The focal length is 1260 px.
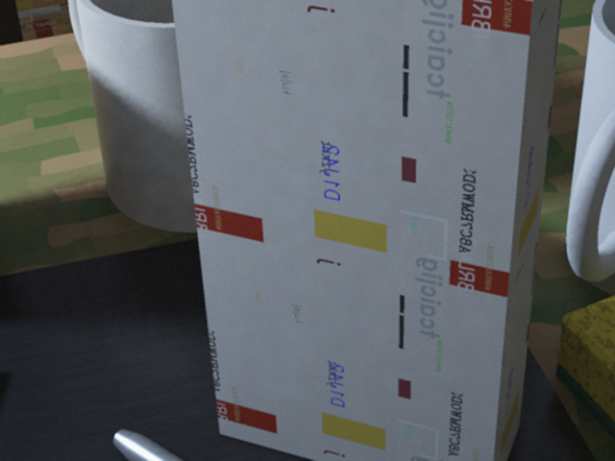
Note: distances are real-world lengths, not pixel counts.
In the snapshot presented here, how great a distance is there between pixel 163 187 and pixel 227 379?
11.5 cm

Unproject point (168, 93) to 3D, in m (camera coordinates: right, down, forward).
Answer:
(-0.050, -0.049, 0.455)

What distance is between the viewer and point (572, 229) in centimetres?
40.3

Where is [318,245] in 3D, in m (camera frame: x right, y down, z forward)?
(0.003, 0.004, 0.342)

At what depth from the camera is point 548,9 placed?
11.65 inches

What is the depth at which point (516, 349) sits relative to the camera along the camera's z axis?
364mm

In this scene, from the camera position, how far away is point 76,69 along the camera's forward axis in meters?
0.59

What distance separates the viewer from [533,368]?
428mm

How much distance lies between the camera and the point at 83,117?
56.2 cm

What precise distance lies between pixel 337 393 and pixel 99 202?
17.6 centimetres

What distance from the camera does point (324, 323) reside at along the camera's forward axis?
1.180 feet

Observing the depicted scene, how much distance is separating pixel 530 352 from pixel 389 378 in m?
0.09

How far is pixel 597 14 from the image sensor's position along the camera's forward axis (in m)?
0.42

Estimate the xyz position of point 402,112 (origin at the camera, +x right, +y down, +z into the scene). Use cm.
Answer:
(2.3, -2.9, 30.6)

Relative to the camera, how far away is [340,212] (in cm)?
33.2

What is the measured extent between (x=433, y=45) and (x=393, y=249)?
64 millimetres
